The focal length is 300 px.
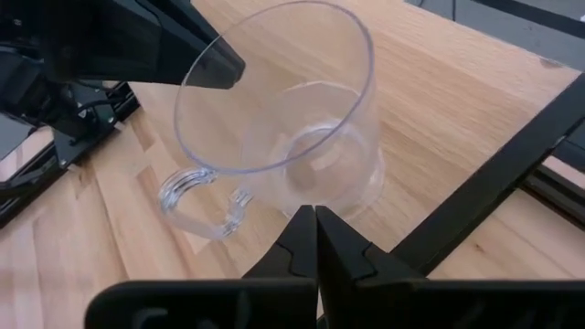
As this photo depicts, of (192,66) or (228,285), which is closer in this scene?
(228,285)

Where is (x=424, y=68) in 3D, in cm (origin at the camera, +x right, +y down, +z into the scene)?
(8.0, -6.0, 17.7)

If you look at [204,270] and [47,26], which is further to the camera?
[204,270]

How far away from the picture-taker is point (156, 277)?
360 mm

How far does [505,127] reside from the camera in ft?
0.480

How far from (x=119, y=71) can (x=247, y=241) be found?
0.241 metres

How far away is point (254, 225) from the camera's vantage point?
1.124 feet

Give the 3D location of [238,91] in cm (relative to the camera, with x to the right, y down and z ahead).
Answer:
(-2.7, -3.8, 15.0)

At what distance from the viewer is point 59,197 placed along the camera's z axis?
49.2cm

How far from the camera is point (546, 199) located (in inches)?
9.72

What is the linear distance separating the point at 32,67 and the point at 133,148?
16.5cm

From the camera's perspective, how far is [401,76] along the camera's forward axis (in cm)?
18.0

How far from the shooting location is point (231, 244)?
343 mm

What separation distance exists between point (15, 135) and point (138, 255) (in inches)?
19.47

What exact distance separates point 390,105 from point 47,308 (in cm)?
50.8

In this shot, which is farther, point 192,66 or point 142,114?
point 142,114

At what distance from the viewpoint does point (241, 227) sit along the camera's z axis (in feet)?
1.143
